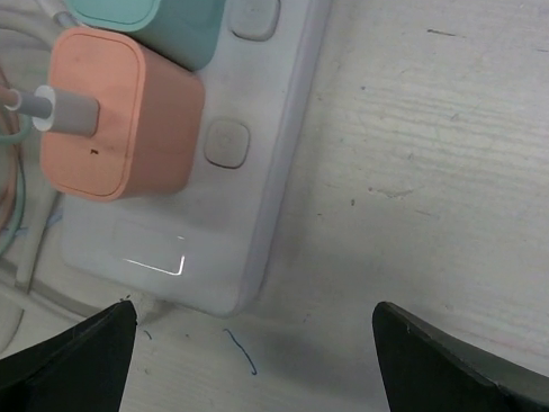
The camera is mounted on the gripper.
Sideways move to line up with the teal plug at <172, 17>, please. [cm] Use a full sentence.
Relative to the jaws, the side-to-side position of the teal plug at <172, 17> is 2.1 cm to the left.

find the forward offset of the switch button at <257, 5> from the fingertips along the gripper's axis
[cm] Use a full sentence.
In the pointing direction, the distance still to close between the jaws and the switch button at <257, 5> is 7.3 cm.

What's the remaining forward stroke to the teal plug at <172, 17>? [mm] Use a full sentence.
The axial distance from the jaws to the teal plug at <172, 17> is 43 mm.

